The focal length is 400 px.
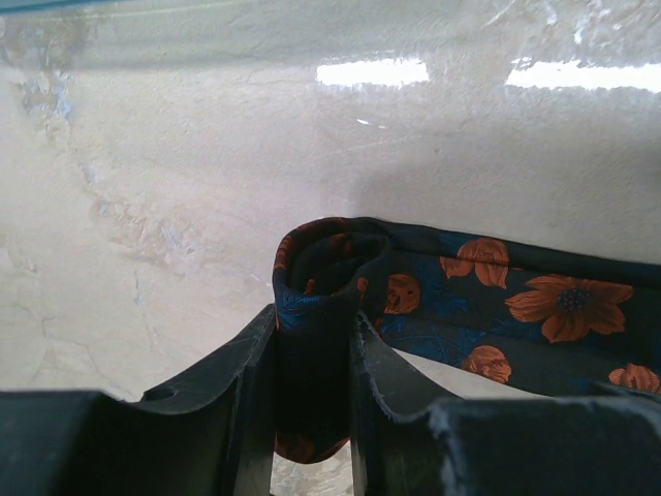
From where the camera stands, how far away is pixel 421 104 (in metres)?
0.18

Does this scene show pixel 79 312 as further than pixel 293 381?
Yes

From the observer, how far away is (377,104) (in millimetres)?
184

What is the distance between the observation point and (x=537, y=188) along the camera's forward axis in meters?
0.17

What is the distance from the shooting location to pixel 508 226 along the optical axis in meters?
0.18

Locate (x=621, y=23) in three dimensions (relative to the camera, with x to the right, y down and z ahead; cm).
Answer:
(10.4, -8.4, 14.7)

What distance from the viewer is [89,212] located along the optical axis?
10.46 inches

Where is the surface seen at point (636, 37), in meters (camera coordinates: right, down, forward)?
(0.110, -0.078, 0.146)

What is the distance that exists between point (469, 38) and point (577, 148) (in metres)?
0.06

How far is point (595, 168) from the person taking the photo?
0.16 meters

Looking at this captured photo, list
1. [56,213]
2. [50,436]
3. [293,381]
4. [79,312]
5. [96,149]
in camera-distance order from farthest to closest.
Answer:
[79,312], [56,213], [96,149], [293,381], [50,436]

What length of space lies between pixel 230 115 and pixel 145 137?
0.201 feet

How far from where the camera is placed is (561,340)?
17.7cm

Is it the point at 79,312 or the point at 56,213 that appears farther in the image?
the point at 79,312

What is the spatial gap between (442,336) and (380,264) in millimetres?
64

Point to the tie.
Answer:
[485, 311]

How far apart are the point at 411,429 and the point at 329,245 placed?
0.13m

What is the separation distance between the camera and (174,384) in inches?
3.15
